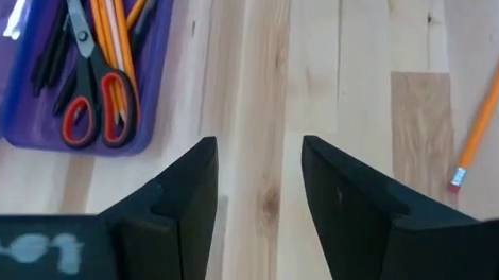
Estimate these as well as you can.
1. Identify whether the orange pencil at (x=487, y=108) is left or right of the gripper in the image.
right
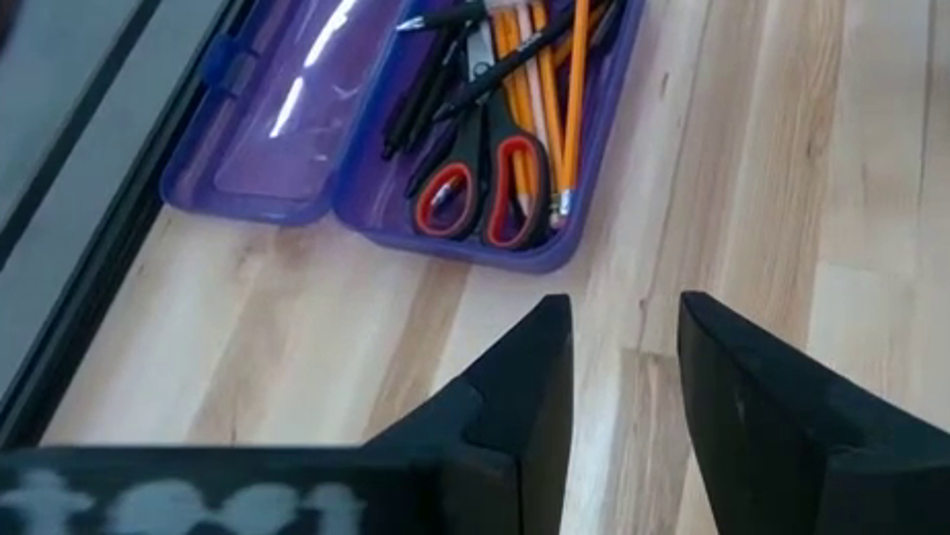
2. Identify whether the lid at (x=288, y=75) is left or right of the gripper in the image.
left
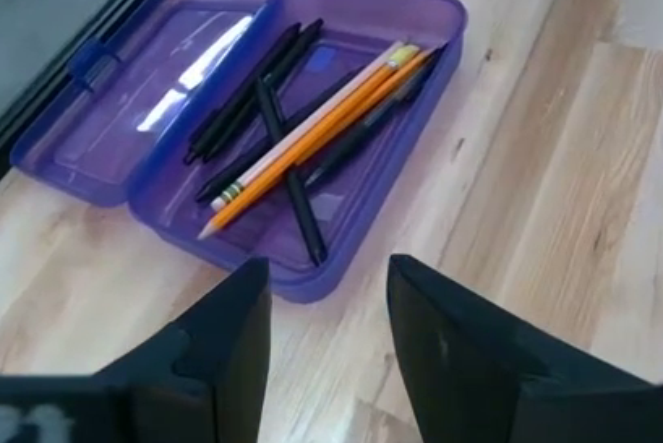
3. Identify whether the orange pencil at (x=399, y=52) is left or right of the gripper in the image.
right
